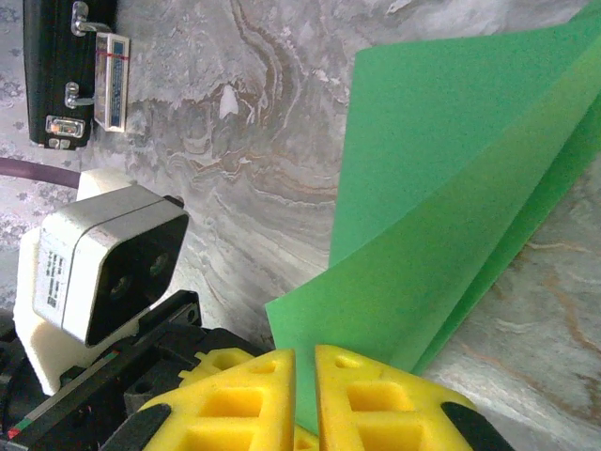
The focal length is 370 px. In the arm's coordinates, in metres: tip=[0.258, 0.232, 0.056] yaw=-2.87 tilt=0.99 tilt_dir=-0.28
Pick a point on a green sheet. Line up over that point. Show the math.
Green sheet: at (472, 132)
Spot straight below the gripper: (311, 363)
Error right in the picture ≈ 0.029 m
Error up in the picture ≈ 0.057 m
Picture right, in the arm's axes = (cos(yaw), sin(yaw)) = (cos(-2.87), sin(-2.87)) = (-0.963, -0.268)
Picture up, in the arm's axes = (-sin(yaw), cos(yaw)) = (0.268, -0.963)
Move = error right × picture right + error up × picture up = 0.029 × (-0.963, -0.268) + 0.057 × (0.268, -0.963) = (-0.013, -0.063) m
Target = tip + move = (0.258, 0.232) + (-0.013, -0.063) = (0.245, 0.169) m
Length of the move = √((-0.013)² + (-0.063)²) = 0.064 m
Lined up before the move (within 0.02 m)? 0.064 ≥ 0.02, so no
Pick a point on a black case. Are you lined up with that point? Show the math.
Black case: at (59, 56)
Spot straight below the gripper: (311, 363)
Error right in the picture ≈ -0.384 m
Error up in the picture ≈ 0.224 m
Picture right, in the arm's axes = (cos(yaw), sin(yaw)) = (cos(-2.87), sin(-2.87)) = (-0.963, -0.268)
Picture up, in the arm's axes = (-sin(yaw), cos(yaw)) = (0.268, -0.963)
Move = error right × picture right + error up × picture up = -0.384 × (-0.963, -0.268) + 0.224 × (0.268, -0.963) = (0.430, -0.113) m
Target = tip + move = (0.258, 0.232) + (0.430, -0.113) = (0.688, 0.119) m
Length of the move = √(0.430² + (-0.113)²) = 0.445 m
Lined up (within 0.02 m)? 0.445 ≥ 0.02, so no
